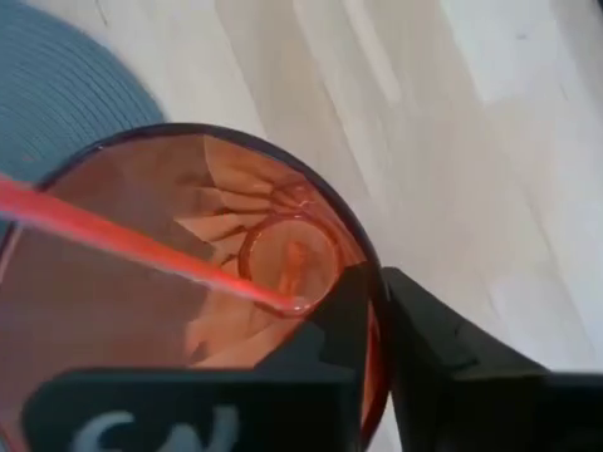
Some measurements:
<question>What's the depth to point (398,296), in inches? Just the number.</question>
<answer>3.3</answer>
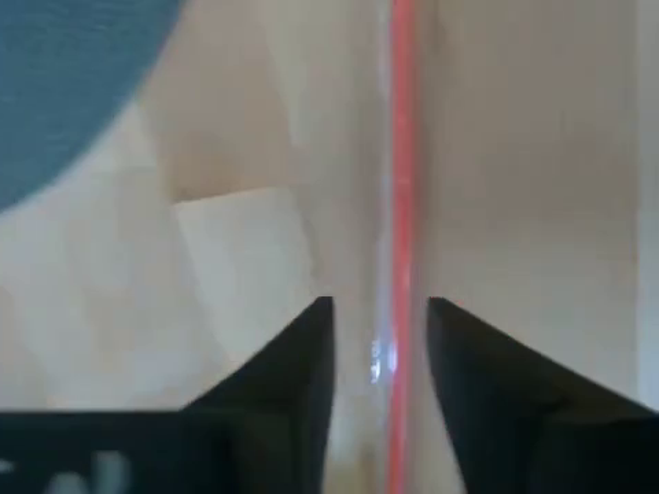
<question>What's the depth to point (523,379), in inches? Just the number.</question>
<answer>2.6</answer>
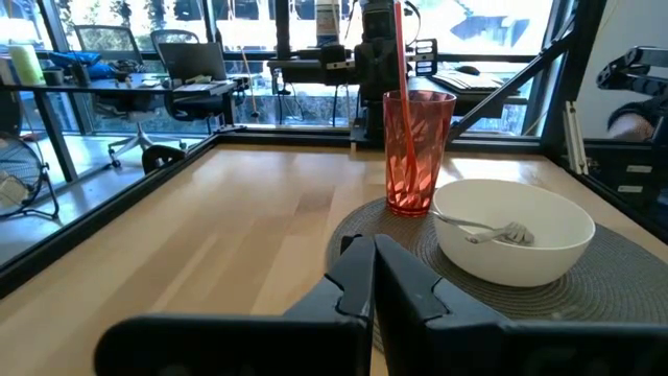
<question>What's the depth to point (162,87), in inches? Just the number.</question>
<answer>81.7</answer>
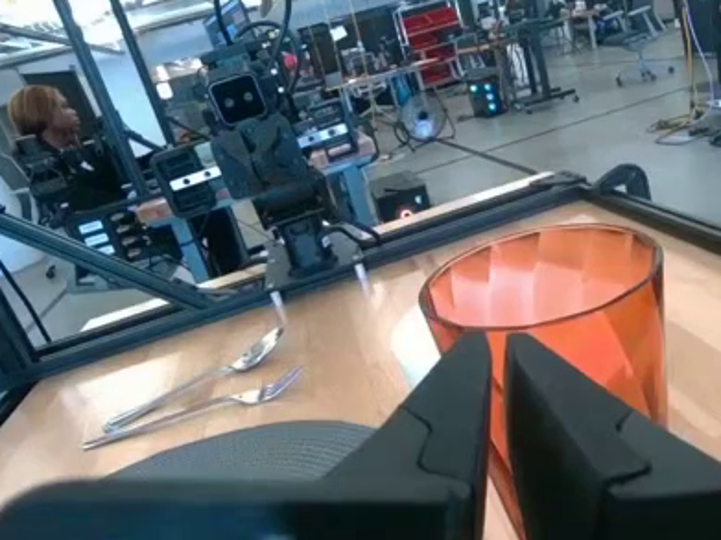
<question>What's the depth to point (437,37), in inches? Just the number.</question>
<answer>185.5</answer>
